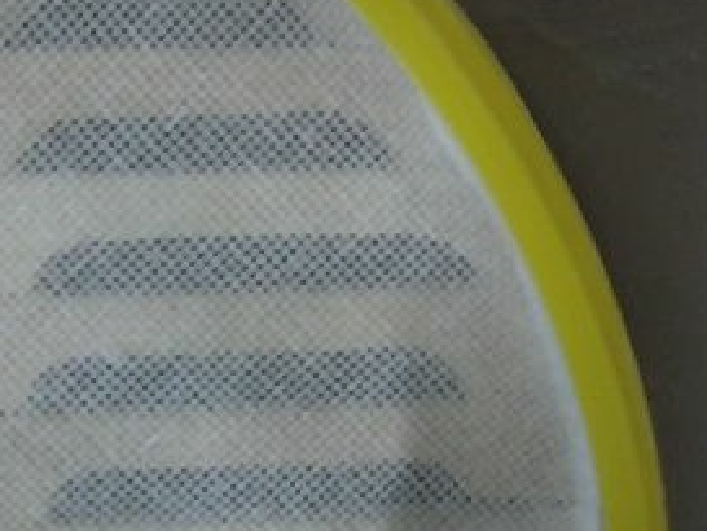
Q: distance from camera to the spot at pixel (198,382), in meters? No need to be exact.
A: 0.16m, roughly.
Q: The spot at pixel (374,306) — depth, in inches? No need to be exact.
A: 6in from the camera.
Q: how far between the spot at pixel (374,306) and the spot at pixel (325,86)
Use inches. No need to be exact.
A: About 1in.
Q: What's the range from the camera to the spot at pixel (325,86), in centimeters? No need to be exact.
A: That's 15cm.
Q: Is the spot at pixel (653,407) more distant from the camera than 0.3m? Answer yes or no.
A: No.
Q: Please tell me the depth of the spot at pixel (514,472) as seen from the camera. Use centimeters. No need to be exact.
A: Somewhere near 16cm.
